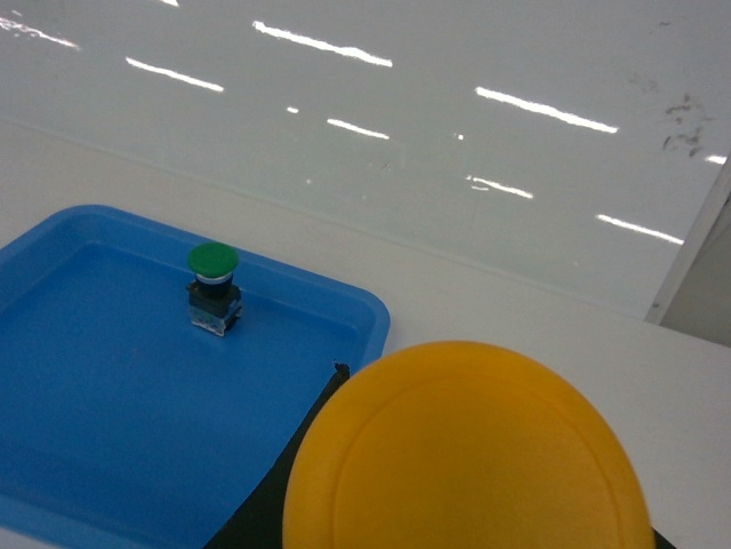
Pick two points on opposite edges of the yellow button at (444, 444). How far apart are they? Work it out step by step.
True span ≈ 4.8 cm
Endpoints: (302, 444), (620, 444)
Apparent span = 620 - 302 = 318 px
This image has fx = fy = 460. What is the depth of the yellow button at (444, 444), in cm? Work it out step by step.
Depth = focal length × true span / apparent span = 460 × 4.8 / 318 = 6.9 cm
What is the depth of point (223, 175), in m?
0.574
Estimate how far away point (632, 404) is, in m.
0.439
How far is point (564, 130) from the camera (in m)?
0.501
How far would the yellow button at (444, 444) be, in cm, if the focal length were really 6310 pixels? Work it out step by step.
Depth = focal length × true span / apparent span = 6310 × 4.8 / 318 = 95.2 cm
